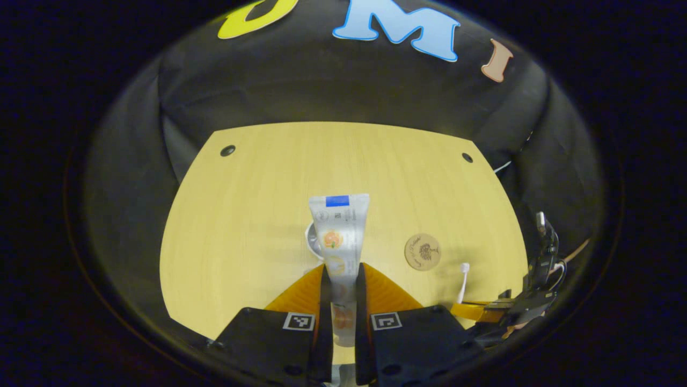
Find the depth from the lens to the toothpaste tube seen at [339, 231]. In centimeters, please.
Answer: Looks like 10.4 centimeters.
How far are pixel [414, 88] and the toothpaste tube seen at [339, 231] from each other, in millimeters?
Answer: Around 566 millimeters.
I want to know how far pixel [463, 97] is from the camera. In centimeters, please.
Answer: Roughly 40.0 centimeters from the viewpoint.
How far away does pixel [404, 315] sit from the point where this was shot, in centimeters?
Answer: 6.3 centimeters or so.
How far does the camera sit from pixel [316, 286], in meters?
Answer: Estimated at 0.107 meters.
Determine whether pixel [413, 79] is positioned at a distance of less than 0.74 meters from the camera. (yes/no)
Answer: Yes.
